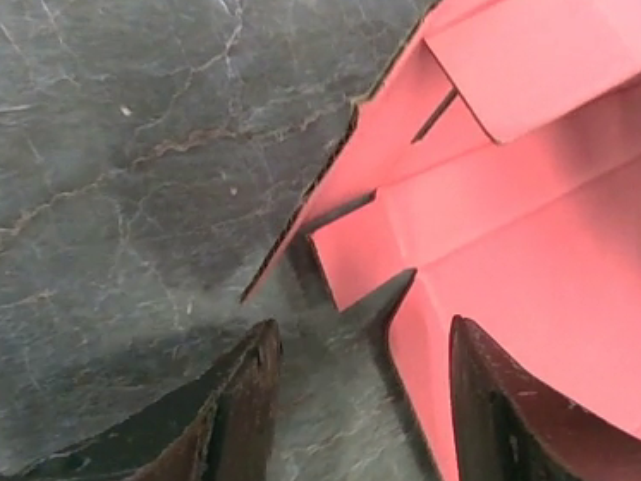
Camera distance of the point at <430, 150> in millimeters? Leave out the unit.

172

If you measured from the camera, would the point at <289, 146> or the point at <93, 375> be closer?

point at <93, 375>

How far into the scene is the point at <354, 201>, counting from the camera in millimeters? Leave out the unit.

172

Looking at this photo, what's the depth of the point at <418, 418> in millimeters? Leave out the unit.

171

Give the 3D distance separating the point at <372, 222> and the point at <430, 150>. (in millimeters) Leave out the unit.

24

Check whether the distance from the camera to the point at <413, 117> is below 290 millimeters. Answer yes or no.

Yes.

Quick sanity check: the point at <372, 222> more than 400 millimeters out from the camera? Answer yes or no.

No.

